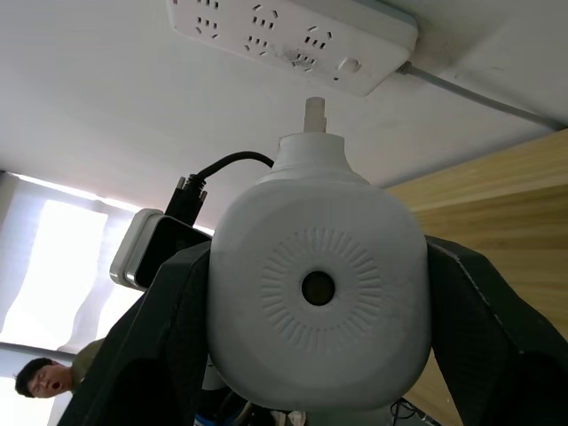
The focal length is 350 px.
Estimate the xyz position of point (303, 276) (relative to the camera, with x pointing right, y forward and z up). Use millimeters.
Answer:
(4, 84, -16)

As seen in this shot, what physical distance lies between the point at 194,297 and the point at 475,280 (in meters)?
0.060

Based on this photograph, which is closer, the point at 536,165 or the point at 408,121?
the point at 536,165

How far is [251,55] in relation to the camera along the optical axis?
0.953 ft

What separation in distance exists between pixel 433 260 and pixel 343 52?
22.3 centimetres

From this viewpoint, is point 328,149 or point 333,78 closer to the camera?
point 328,149

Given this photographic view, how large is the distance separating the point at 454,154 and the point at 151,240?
16.26 inches

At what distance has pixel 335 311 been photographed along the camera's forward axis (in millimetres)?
83

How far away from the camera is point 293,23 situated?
0.808ft

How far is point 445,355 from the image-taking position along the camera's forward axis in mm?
80

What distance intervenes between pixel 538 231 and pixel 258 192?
0.308 meters

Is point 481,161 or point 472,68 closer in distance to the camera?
point 472,68

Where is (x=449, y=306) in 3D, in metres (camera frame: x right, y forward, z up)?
(0.037, 0.077, -0.021)

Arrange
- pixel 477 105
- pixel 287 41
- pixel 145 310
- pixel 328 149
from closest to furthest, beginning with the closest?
pixel 145 310 < pixel 328 149 < pixel 287 41 < pixel 477 105

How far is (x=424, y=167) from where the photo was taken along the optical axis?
1.710ft

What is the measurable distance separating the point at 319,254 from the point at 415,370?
3.6cm

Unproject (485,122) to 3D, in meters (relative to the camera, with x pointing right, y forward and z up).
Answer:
(0.222, 0.377, 0.098)

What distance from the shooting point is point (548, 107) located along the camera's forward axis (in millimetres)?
328

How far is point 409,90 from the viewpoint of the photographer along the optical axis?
34.0 centimetres

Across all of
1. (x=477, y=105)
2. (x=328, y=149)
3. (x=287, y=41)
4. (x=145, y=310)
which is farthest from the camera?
(x=477, y=105)

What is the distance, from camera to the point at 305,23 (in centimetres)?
24.4

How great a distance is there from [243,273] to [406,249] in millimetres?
40

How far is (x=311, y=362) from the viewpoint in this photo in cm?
8.2
